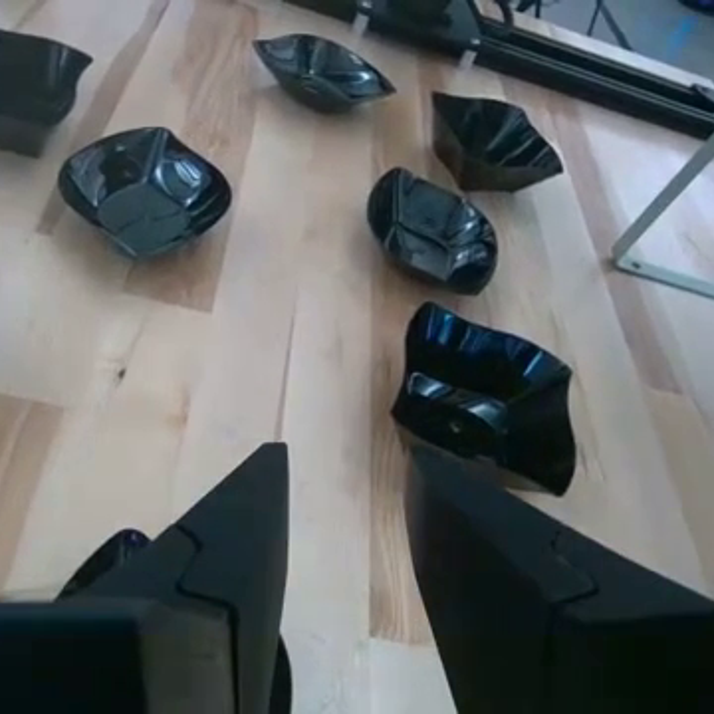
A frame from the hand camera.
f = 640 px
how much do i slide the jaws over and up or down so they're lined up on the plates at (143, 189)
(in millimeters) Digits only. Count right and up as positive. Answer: -89, 21
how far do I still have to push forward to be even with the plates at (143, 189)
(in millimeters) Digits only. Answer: 266
